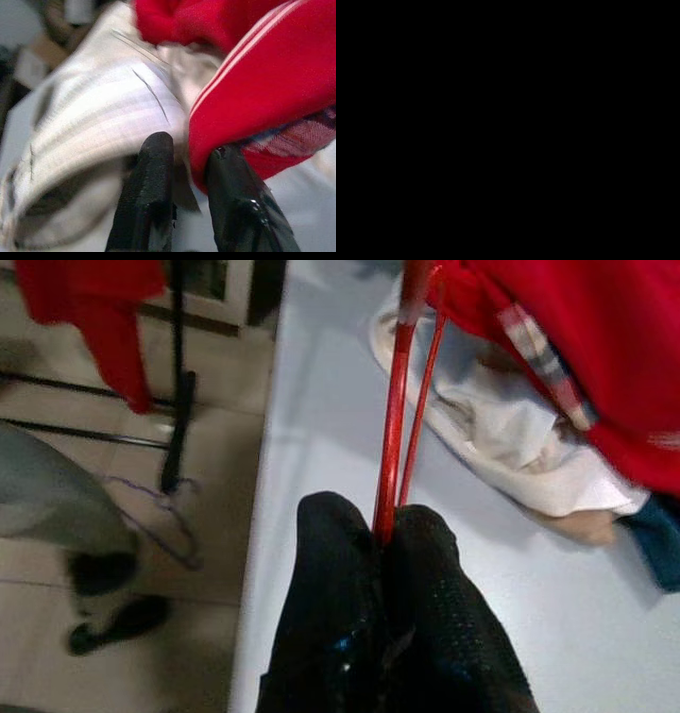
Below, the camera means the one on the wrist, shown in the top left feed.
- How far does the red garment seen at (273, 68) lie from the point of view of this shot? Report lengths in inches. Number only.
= 3
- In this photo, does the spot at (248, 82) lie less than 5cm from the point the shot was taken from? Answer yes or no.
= No
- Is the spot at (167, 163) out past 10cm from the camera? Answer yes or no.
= No
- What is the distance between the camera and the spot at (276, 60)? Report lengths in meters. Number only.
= 0.08
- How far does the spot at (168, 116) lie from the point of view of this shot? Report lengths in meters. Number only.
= 0.11
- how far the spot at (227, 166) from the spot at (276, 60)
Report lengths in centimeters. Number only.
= 4
